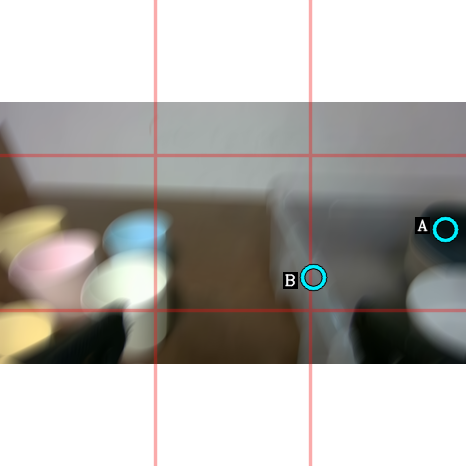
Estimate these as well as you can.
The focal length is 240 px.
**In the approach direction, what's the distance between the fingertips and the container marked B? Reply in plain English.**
The container marked B is 6.4 cm ahead.

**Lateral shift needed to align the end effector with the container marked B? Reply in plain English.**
5.6 cm to the right.

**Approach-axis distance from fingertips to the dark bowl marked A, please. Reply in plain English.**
24.6 cm along the approach axis.

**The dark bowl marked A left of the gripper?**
no

